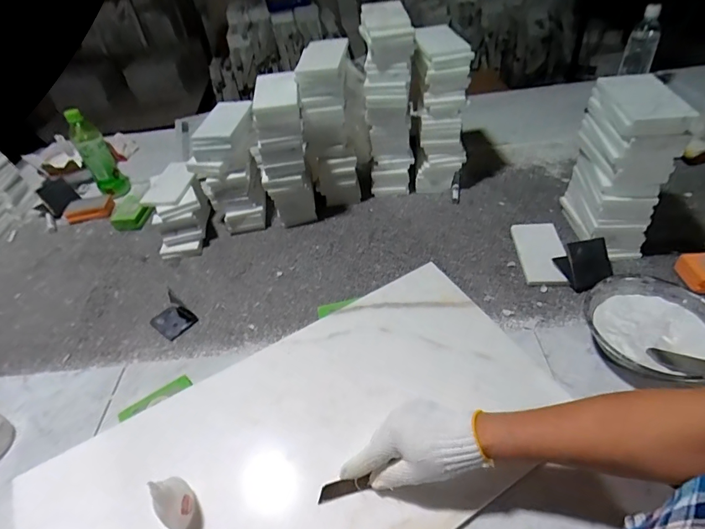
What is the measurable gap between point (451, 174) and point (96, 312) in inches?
29.36

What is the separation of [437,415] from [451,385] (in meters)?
0.099

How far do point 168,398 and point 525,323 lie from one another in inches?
20.15

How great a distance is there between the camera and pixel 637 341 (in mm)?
540

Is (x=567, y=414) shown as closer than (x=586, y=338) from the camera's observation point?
Yes

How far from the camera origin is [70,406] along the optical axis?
595 millimetres

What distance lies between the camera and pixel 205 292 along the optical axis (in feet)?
2.461

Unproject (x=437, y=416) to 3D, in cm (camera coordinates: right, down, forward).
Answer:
(8.8, 15.7, 42.7)

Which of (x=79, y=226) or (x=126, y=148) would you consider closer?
(x=79, y=226)

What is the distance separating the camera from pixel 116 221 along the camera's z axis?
94.4cm

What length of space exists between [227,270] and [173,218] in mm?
154

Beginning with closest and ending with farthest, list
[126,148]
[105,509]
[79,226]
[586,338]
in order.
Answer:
[105,509], [586,338], [79,226], [126,148]

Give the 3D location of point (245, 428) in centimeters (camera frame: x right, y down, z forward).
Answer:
(-13.0, 19.9, 50.6)

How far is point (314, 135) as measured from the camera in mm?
818

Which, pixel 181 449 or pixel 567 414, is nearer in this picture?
pixel 567 414

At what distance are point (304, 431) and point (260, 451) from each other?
2.15 inches

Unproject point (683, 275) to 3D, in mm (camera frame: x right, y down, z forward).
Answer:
(518, 17, 650)

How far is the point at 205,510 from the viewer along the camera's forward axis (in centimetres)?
44.5

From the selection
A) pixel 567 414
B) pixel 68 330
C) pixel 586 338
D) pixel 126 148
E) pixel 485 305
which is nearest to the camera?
pixel 567 414

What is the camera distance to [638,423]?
345 millimetres

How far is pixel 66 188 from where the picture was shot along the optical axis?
109.3cm

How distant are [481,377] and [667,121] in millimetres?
440

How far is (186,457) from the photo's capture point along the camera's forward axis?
1.599 feet
